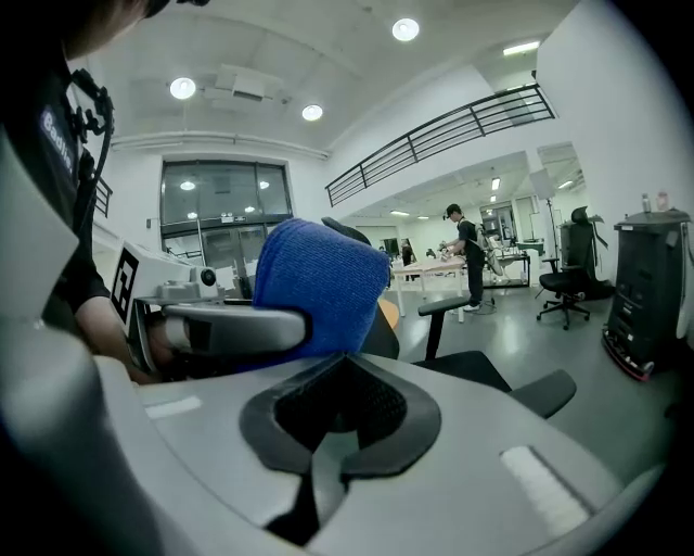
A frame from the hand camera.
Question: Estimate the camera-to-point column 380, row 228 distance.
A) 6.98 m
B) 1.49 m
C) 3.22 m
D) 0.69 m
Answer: A

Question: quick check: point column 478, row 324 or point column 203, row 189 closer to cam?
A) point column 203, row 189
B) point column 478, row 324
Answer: B

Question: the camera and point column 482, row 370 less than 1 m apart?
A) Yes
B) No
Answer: A

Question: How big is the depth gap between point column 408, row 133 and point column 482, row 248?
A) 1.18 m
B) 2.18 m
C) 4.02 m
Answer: A

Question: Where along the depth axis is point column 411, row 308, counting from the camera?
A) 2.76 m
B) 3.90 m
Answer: A

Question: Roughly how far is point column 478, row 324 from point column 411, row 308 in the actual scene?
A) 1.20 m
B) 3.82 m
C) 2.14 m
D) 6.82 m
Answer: A

